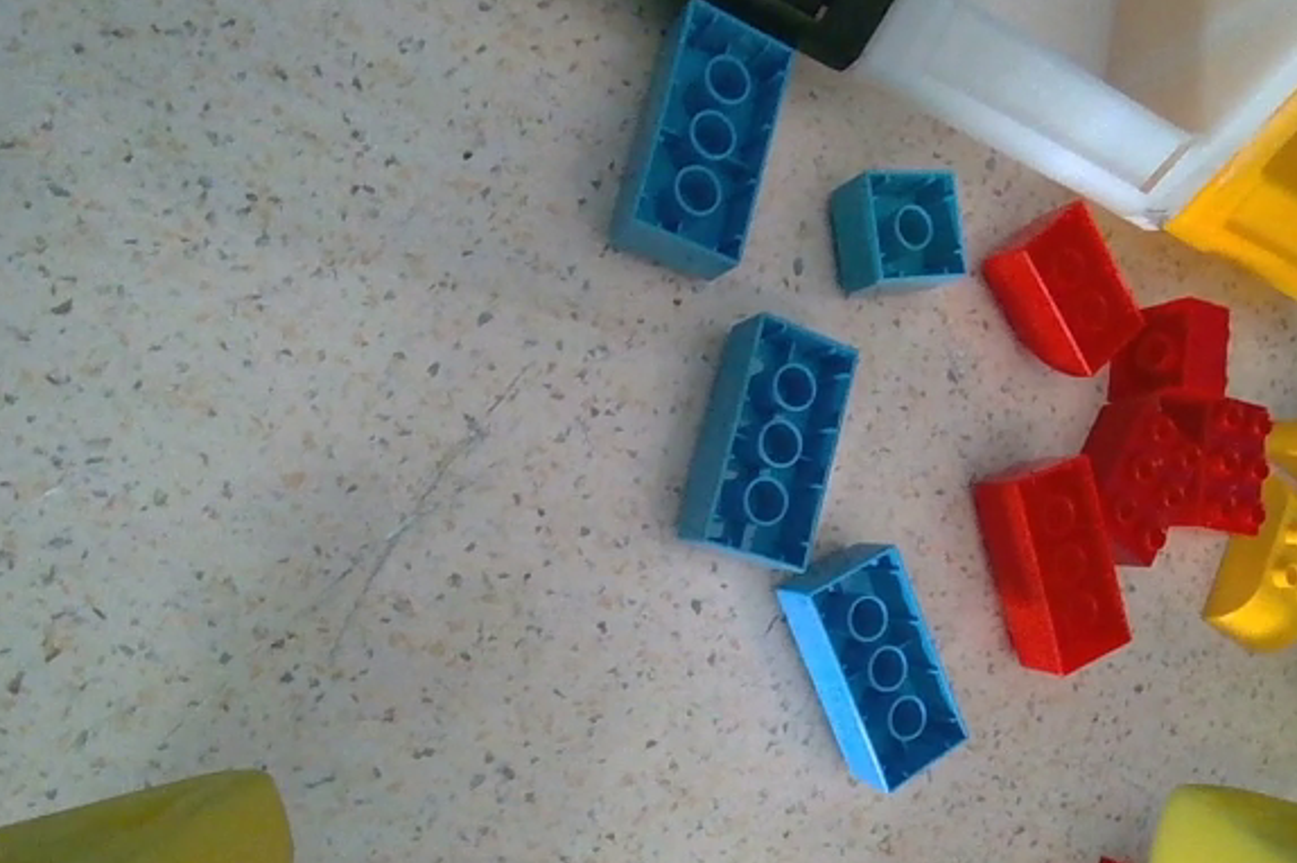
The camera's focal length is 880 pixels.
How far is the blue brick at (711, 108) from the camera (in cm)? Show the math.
True size ≈ 6.7 cm
Edges: (669, 266), (735, 19)
Apparent size = √((735 - 669)² + (266 - 19)²) = 256 px
Depth = focal length · true size / apparent size = 880 · 6.7 / 256 = 23.0 cm
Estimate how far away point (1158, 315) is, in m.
0.298
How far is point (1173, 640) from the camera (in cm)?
32.4
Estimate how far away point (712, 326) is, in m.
0.253
